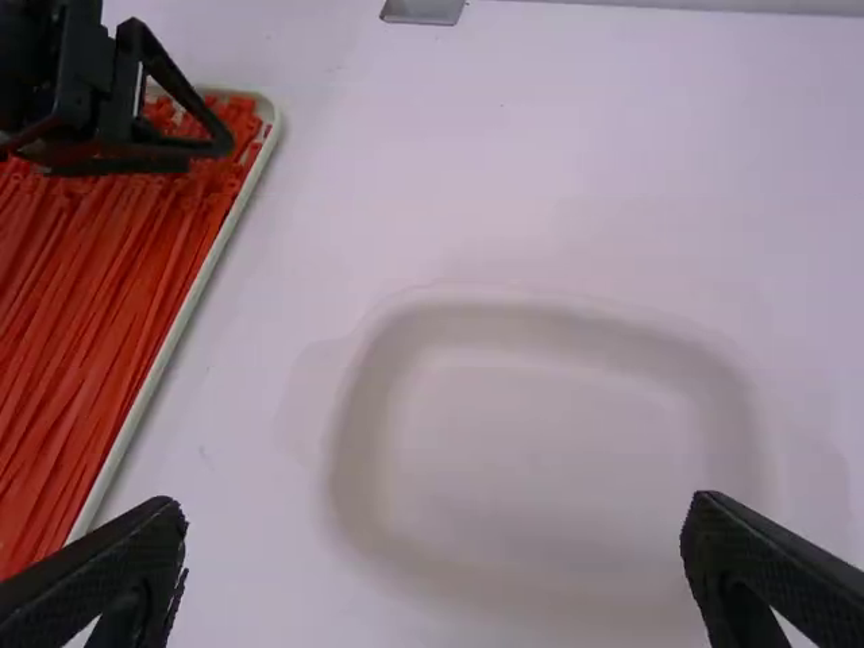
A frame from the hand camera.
### Say the depth of the white dish at (404, 317). In centimetres, please. A rough figure will do.
Approximately 27 centimetres

### aligned with the white dish at (404, 317) within 2 centimetres? Write 1 for yes and 0 for no.
0

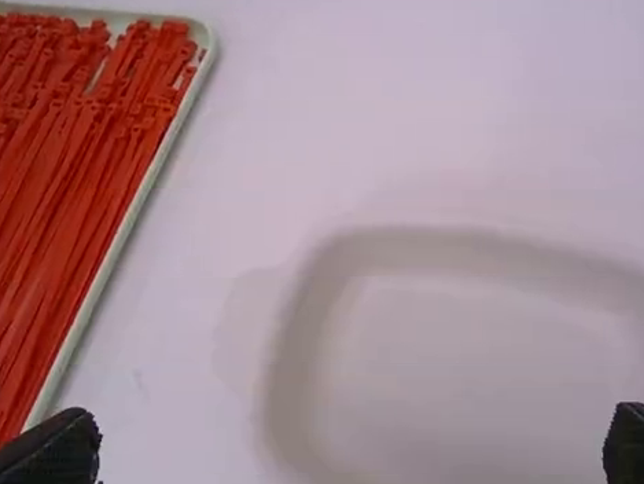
### Say the depth of the shallow white dish at (488, 358). In centimetres, please. A rough figure will do.
Approximately 26 centimetres

